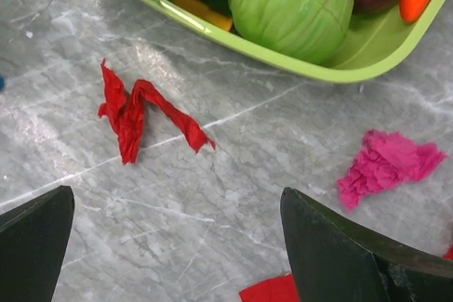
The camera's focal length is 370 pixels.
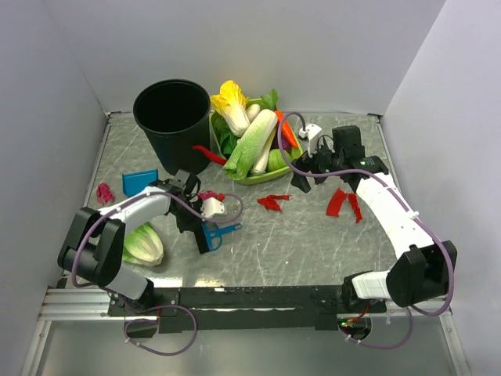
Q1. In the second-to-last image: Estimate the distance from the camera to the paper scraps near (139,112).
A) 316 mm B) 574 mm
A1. A

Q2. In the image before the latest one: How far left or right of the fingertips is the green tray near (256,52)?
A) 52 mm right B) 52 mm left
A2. A

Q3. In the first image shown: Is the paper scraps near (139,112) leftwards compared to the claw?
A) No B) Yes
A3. B

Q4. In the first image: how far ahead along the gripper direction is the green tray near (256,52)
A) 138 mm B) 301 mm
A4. A

